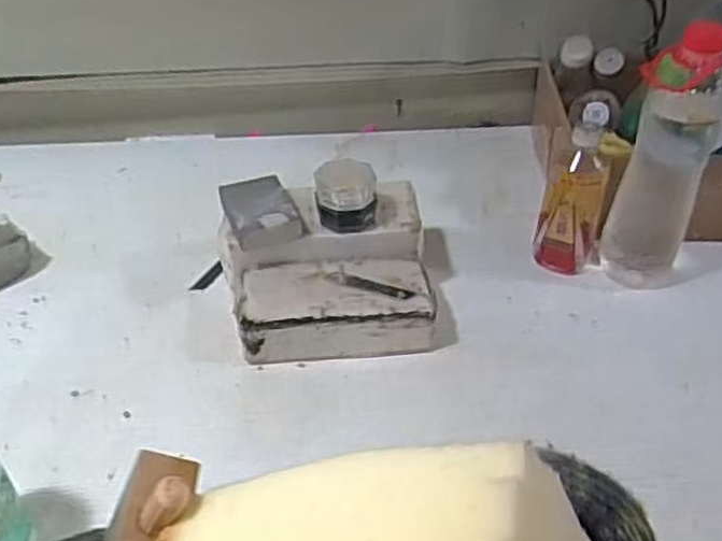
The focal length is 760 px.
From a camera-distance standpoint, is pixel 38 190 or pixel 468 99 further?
pixel 468 99

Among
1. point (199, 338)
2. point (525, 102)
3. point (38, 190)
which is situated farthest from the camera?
point (525, 102)

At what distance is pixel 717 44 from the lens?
0.751 m

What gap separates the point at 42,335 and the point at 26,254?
116mm

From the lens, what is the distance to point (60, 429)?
2.419ft

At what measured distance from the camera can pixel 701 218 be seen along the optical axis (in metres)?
1.001

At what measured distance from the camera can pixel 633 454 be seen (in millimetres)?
716

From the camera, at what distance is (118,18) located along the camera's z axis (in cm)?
116.2

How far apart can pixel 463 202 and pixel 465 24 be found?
0.282 metres

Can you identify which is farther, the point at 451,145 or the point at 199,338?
the point at 451,145

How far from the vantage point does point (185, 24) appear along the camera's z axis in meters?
1.168

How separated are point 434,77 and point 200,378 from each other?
2.108 ft

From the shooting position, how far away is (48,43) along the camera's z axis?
1.176m

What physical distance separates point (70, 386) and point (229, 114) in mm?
592

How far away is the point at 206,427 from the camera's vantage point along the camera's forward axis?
73.5cm

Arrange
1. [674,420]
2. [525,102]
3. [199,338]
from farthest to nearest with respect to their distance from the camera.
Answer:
[525,102]
[199,338]
[674,420]

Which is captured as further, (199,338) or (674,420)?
(199,338)

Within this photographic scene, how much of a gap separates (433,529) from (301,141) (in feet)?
3.692

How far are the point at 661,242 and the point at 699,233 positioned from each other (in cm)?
16.9

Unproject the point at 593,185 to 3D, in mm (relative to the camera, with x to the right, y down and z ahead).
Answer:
(263, -96, 870)

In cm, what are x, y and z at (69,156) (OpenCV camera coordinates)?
(-45.5, -17.7, 118.4)

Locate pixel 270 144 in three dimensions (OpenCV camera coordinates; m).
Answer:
(-0.145, -0.200, 1.220)

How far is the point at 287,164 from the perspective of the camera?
1.153 meters
